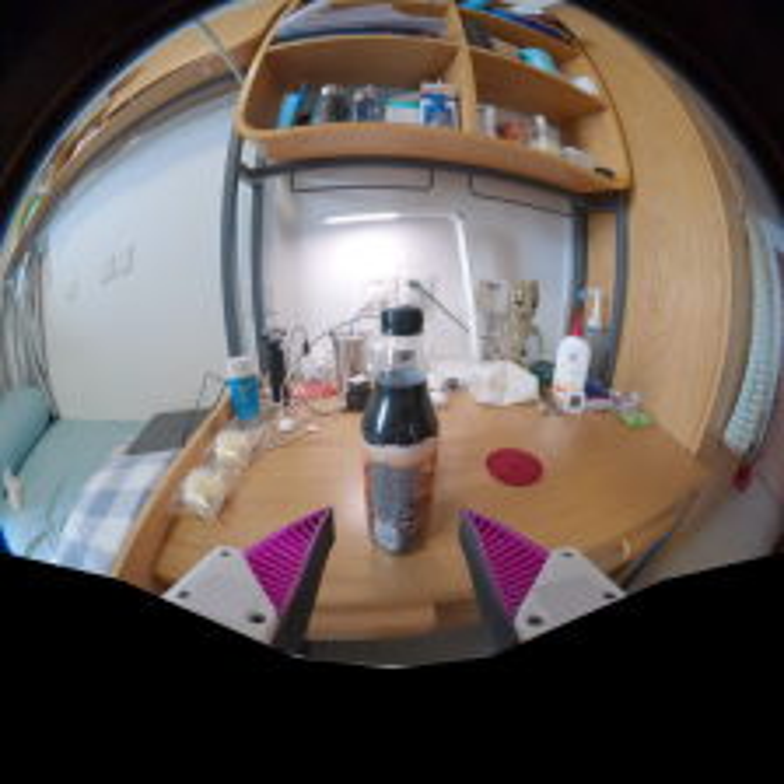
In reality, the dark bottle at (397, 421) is 6 cm wide.
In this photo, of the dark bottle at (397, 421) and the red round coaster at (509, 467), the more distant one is the red round coaster.
